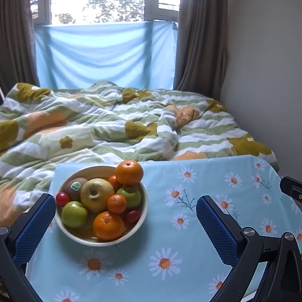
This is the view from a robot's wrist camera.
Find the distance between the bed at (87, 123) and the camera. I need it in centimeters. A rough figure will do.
91 centimeters
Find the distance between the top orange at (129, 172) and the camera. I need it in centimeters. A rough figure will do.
33 centimeters
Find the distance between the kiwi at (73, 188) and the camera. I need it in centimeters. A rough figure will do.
34 centimeters
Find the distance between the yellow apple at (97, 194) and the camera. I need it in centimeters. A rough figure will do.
30 centimeters
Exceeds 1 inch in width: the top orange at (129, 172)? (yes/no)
Yes
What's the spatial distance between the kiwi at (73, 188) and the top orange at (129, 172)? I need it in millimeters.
126 millimeters
